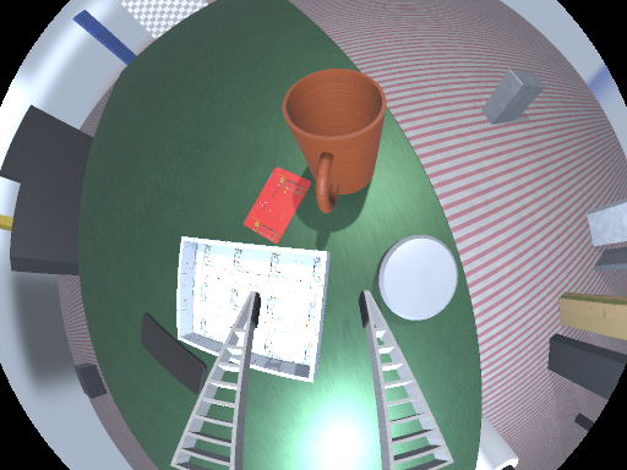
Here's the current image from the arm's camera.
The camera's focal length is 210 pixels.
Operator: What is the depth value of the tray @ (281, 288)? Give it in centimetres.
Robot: 23.6 cm.
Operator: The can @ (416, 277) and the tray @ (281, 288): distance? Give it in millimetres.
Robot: Straight line: 148 mm.
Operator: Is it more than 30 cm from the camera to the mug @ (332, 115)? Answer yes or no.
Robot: no
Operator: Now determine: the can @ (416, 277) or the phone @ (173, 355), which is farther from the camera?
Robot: The phone.
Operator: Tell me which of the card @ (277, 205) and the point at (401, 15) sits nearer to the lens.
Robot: The card @ (277, 205) is nearer the lens.
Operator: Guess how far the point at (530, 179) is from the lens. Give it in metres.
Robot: 0.677 m.
